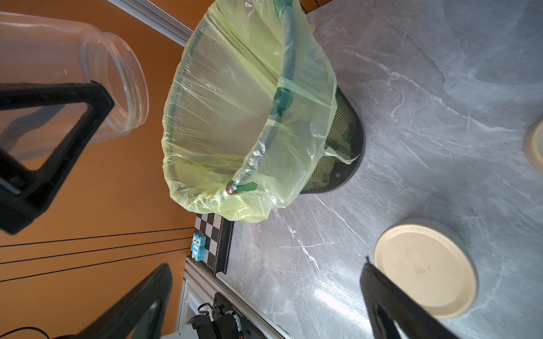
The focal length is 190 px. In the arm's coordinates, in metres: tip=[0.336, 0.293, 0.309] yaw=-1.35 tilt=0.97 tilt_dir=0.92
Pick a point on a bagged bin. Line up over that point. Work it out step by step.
Bagged bin: at (249, 108)
Spot straight below the gripper: (392, 231)
Offset right in the image ≈ -0.167 m
Offset up in the image ≈ 0.196 m
Image right, in the arm's axes = (cos(yaw), sin(yaw)) = (cos(-1.35), sin(-1.35)) = (0.219, -0.976)
Image up, in the arm's axes = (-sin(yaw), cos(yaw)) = (0.976, 0.219)
Move = offset right × image right + offset up × image up = -0.167 × (0.219, -0.976) + 0.196 × (0.976, 0.219) = (0.155, 0.206) m
Target = tip + move = (0.336, 0.293) + (0.155, 0.206) = (0.491, 0.499) m
Length of the move = √(0.155² + 0.206²) = 0.258 m
Lined up to begin with (within 0.02 m)? 0.258 ≥ 0.02, so no
